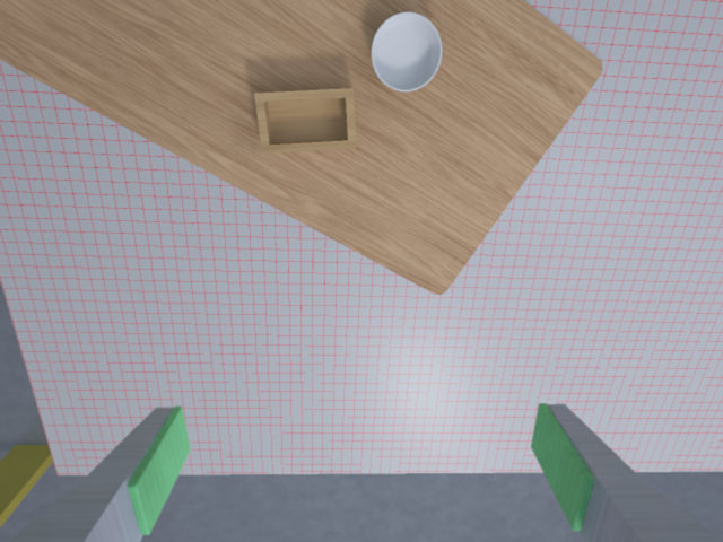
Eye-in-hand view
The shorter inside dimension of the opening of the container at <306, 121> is 4 centimeters.
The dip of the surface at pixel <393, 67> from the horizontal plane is 0 deg.
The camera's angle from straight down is 22 deg.
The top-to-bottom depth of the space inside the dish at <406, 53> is 2 centimeters.
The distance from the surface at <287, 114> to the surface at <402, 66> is 13 centimeters.
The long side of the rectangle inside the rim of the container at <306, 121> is 8 centimeters.
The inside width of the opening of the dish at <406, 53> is 6 centimeters.
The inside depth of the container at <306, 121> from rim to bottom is 2 centimeters.
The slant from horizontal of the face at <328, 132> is 0 deg.
